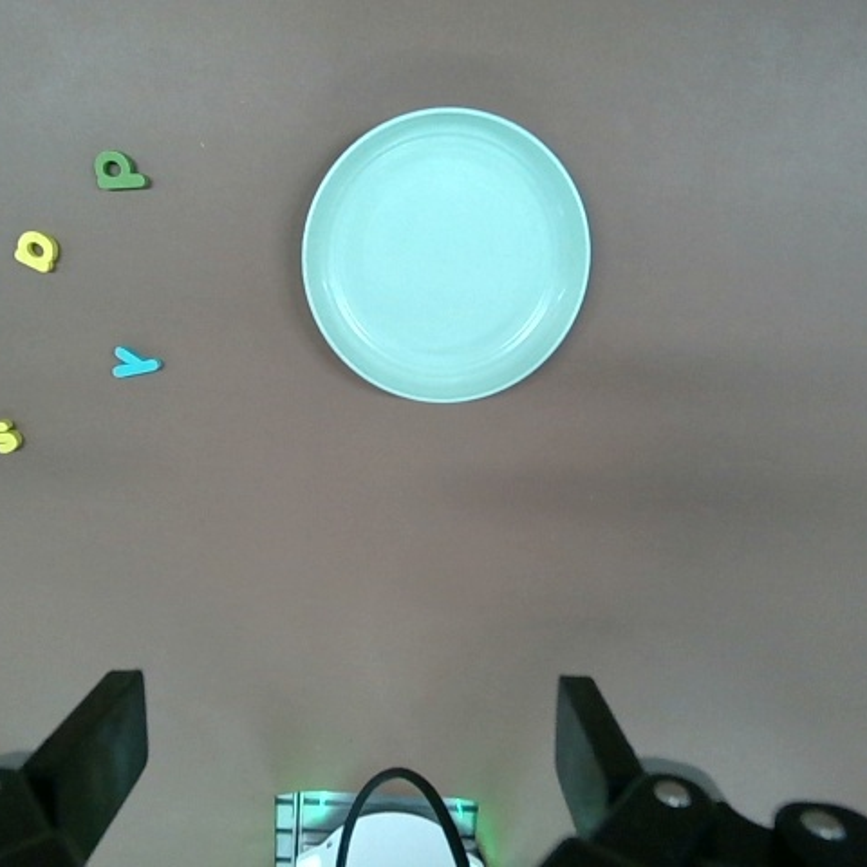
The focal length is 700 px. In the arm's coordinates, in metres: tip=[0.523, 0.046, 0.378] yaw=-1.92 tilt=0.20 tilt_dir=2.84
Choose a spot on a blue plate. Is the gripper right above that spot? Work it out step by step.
Blue plate: pixel (448, 239)
Where the gripper would land: (378, 360)
Offset right in the picture ≈ 0.052 m
Offset up in the picture ≈ 0.085 m
Picture right, in the arm's axes = (cos(yaw), sin(yaw)) = (cos(-1.92), sin(-1.92)) = (-0.342, -0.940)
Picture up, in the arm's axes = (-sin(yaw), cos(yaw)) = (0.940, -0.342)
Move = offset right × picture right + offset up × picture up = 0.052 × (-0.342, -0.940) + 0.085 × (0.940, -0.342) = (0.062, -0.078) m
Target = tip + move = (0.523, 0.046) + (0.062, -0.078) = (0.585, -0.032) m
Distance to move = √(0.062² + (-0.078)²) = 0.100 m
Lined up (within 0.02 m)? 0.100 ≥ 0.02, so no
